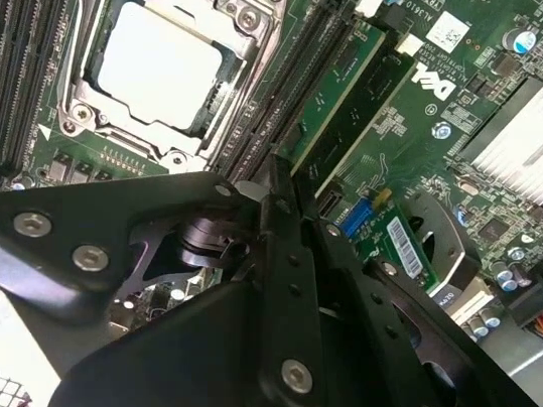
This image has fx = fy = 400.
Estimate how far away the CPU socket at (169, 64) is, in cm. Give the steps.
Physical span ≈ 7.8 cm
Opposite edges: (70, 44), (256, 82)
Span in the image = √((256 - 70)² + (82 - 44)²) = 190 px
Distance = focal length × physical span / span in the image = 400 × 7.8 / 190 = 16.4 cm
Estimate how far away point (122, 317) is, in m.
0.24
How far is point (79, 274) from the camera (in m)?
0.07
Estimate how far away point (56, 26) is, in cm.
16.1
